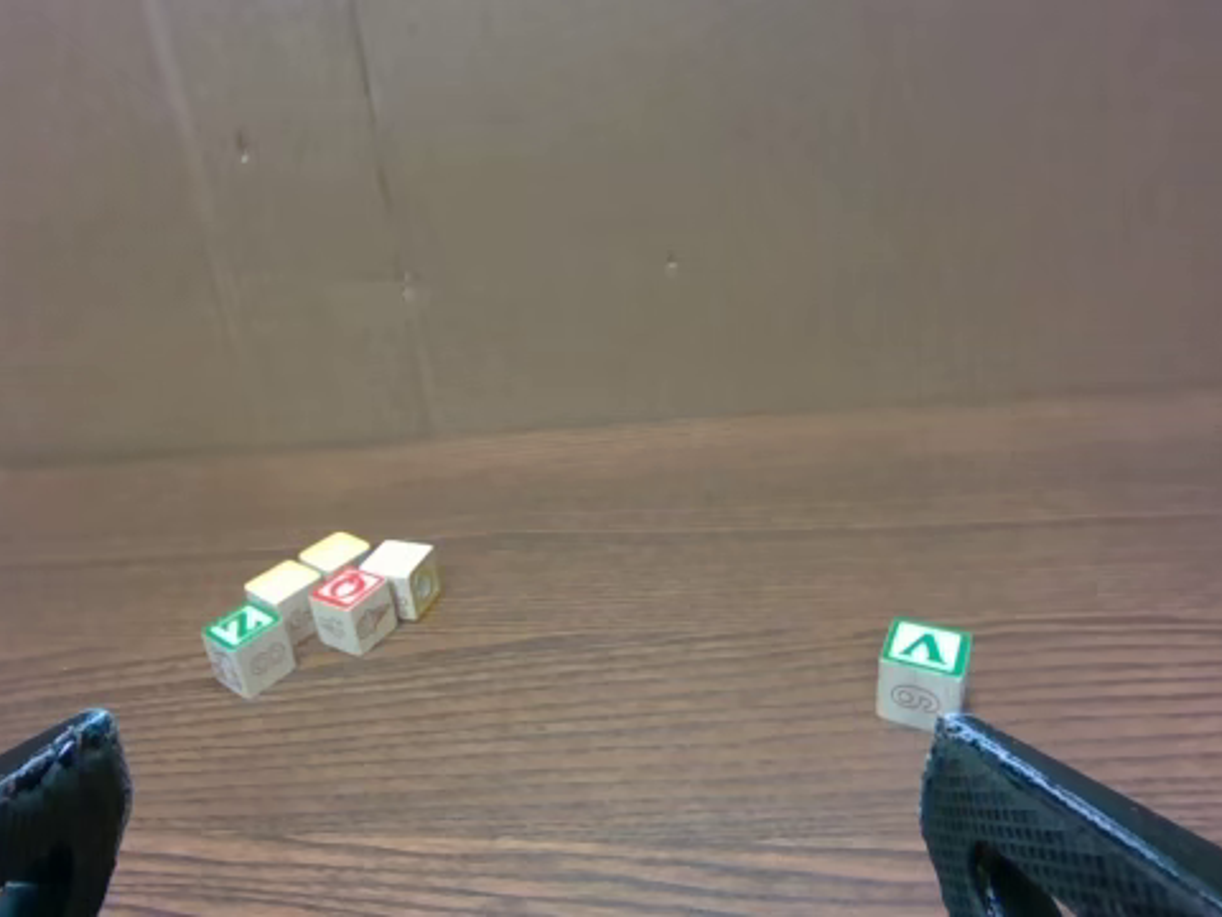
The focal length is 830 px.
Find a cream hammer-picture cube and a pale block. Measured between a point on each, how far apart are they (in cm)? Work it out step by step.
Cream hammer-picture cube: at (248, 638), depth ≈ 39.2 cm
Pale block: at (920, 661), depth ≈ 31.2 cm
Difference across the image ≈ 28.2 cm
Depth difference = 39.2 - 31.2 = 8.0 cm
Total distance = sqrt(difference across the image^2 + depth difference^2) = sqrt(28.2^2 + 8.0^2) = 29.3 cm
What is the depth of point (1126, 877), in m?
0.06
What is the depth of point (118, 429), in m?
0.69
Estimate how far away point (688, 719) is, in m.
0.35
